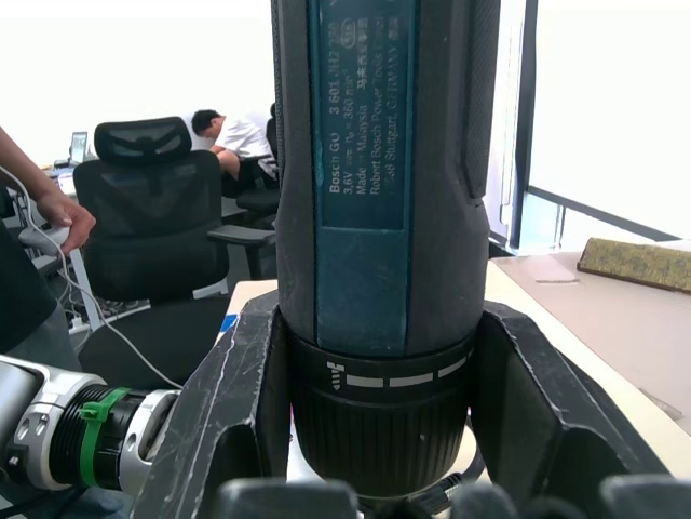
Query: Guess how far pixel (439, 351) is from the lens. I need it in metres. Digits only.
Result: 0.070
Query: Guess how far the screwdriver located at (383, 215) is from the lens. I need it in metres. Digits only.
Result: 0.063
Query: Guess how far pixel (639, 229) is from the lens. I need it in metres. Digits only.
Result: 0.958
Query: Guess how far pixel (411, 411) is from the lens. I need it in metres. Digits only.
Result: 0.072
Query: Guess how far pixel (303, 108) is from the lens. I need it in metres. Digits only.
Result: 0.062
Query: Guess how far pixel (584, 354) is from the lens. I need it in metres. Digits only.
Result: 0.421
